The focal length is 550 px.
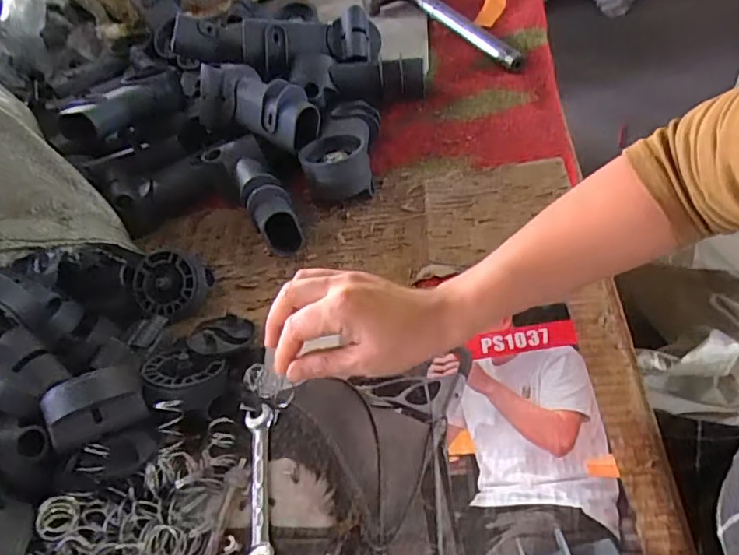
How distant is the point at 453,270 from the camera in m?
0.477

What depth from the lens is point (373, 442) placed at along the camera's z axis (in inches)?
15.83

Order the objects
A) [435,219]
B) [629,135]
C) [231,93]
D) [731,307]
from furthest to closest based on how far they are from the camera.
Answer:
1. [629,135]
2. [731,307]
3. [231,93]
4. [435,219]

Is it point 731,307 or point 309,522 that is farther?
point 731,307

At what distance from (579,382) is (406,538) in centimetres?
16.0

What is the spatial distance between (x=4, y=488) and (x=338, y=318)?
0.887 ft

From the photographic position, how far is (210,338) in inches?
18.07

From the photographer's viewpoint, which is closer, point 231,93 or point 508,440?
point 508,440

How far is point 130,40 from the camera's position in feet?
2.704

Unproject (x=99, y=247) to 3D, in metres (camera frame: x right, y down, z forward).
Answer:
(-0.249, -0.027, 0.512)

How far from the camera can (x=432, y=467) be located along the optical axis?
0.384 meters

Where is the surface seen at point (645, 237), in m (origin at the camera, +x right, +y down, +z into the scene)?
(0.181, -0.027, 0.360)

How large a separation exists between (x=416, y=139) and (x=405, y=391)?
306 mm

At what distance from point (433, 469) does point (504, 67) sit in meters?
0.494

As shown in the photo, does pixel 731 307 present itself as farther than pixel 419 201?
Yes

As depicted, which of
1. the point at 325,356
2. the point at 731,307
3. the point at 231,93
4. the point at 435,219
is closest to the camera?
the point at 325,356

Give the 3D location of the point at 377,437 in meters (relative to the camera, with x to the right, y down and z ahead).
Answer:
(0.006, 0.117, 0.405)

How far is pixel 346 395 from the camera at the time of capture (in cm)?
42.6

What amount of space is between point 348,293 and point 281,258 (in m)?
0.191

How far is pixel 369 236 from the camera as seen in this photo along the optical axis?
1.749ft

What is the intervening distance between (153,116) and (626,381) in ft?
1.888

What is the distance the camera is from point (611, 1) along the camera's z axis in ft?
7.470

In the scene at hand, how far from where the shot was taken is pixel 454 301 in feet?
1.217
